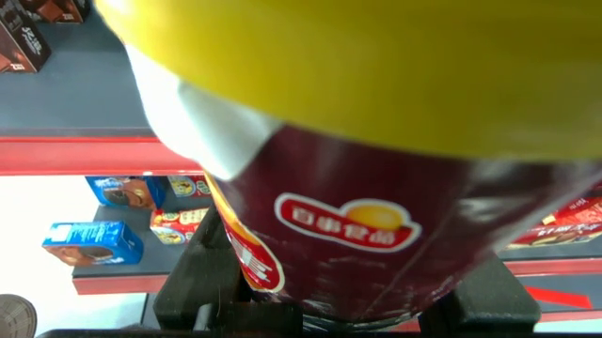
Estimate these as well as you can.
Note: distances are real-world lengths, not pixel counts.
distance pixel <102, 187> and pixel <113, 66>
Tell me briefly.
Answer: Estimated: 362 mm.
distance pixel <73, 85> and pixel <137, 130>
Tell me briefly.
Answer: Estimated: 104 mm.
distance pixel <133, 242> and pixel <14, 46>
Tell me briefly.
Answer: Estimated: 394 mm.
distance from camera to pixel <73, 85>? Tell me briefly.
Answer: Around 317 mm.
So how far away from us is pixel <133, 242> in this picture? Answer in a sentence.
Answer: Pixel <133, 242> sits about 593 mm away.
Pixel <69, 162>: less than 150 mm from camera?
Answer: no
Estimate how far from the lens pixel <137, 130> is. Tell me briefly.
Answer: Around 286 mm.
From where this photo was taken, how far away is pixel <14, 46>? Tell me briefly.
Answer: 301 mm or so.
